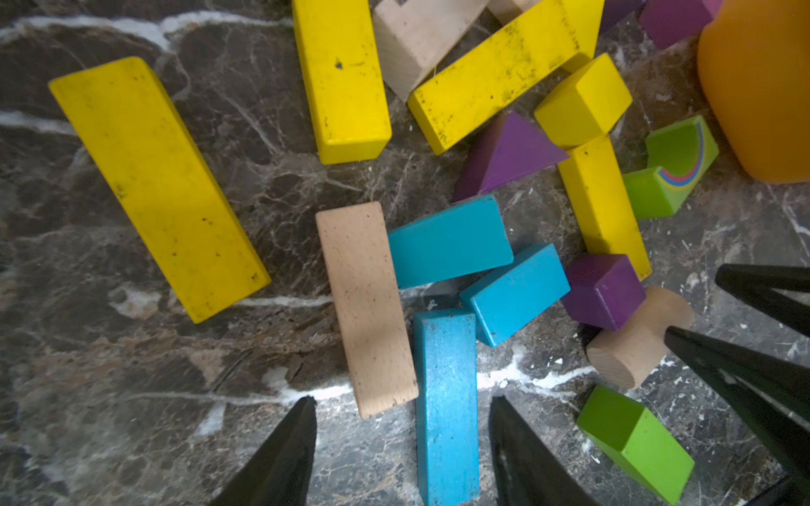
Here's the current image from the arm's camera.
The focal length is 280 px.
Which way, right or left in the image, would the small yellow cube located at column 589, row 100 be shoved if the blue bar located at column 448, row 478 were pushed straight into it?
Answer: right
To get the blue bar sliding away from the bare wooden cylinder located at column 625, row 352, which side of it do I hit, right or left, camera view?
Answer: right
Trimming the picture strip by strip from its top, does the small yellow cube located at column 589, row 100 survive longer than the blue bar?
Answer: no
